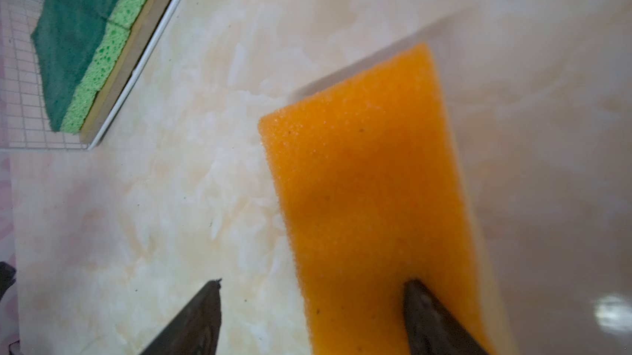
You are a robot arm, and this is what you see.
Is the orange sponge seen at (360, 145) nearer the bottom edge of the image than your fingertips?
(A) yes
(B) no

B

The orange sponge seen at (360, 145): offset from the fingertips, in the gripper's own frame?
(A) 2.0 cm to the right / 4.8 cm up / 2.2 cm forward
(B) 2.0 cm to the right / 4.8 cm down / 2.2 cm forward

A

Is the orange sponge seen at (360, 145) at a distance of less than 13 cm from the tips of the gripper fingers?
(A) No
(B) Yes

B

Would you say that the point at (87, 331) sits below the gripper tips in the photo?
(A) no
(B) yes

B

